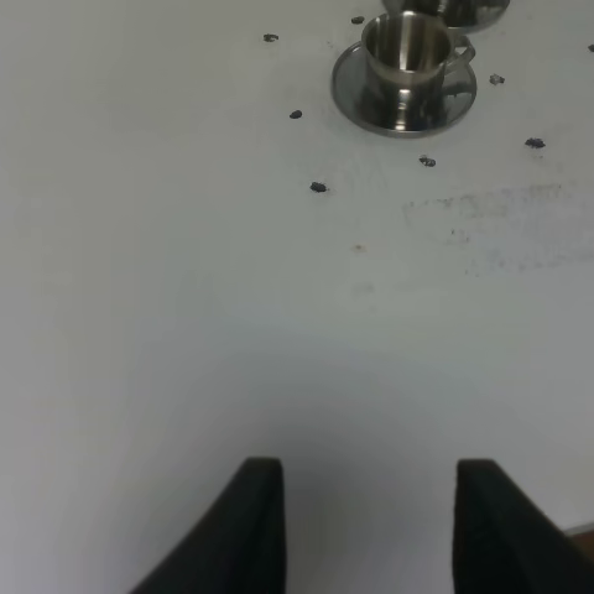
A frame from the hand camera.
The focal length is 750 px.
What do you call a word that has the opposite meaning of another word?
An antonym
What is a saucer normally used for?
Holding a cup and catching drips
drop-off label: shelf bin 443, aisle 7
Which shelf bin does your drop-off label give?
Bin 443
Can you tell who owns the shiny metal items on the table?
No, the photo doesn't show that
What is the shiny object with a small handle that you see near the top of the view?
A metal cup
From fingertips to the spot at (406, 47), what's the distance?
399 mm.
